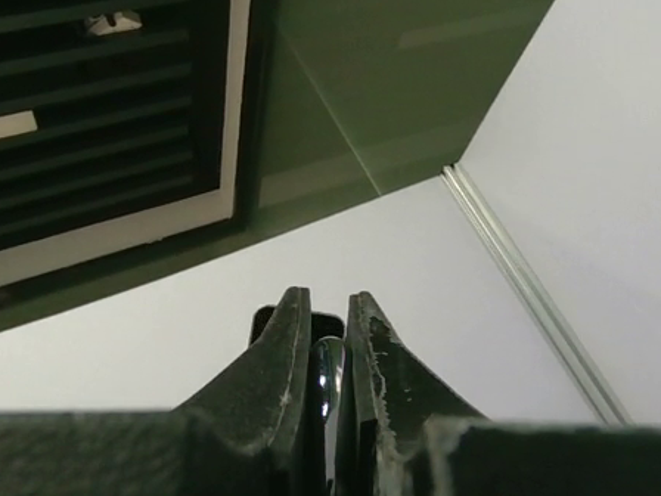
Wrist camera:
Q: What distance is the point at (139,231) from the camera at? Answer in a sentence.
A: The point at (139,231) appears at a camera distance of 2.6 metres.
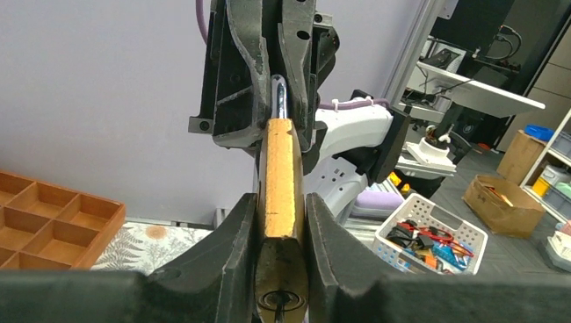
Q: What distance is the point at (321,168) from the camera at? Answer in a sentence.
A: The point at (321,168) appears at a camera distance of 0.6 metres.
